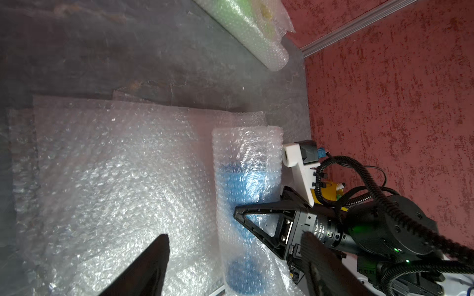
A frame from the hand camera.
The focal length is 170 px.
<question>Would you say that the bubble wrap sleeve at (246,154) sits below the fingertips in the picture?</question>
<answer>no</answer>
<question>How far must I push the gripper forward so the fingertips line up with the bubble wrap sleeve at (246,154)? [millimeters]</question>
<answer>118 mm</answer>
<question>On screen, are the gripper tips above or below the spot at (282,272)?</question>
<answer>above</answer>
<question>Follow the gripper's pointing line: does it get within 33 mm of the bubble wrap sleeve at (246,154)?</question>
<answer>yes</answer>
